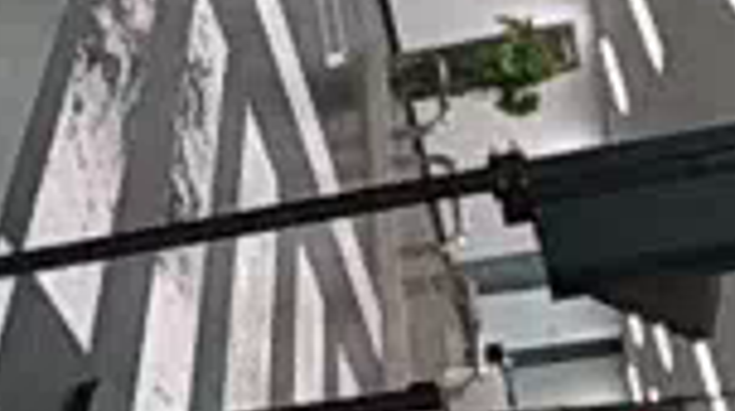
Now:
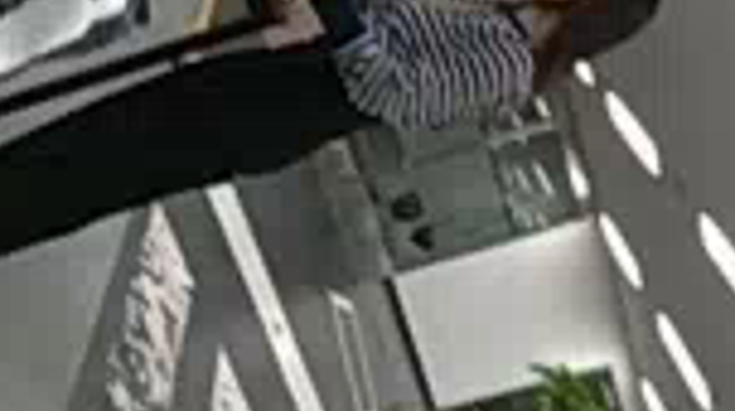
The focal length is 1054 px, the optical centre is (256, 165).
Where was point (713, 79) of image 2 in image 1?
out of view
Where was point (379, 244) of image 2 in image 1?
out of view
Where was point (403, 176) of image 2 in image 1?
out of view
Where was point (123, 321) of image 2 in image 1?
out of view
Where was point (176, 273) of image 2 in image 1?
out of view
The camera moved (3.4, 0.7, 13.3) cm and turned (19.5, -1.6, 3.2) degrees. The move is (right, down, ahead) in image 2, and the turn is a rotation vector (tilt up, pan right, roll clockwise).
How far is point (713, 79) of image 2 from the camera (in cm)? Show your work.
In image 1: out of view, so can't triangulate
Estimated depth: about 480.5 cm
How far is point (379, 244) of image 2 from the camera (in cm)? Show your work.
In image 1: out of view, so can't triangulate
Estimated depth: about 736.5 cm
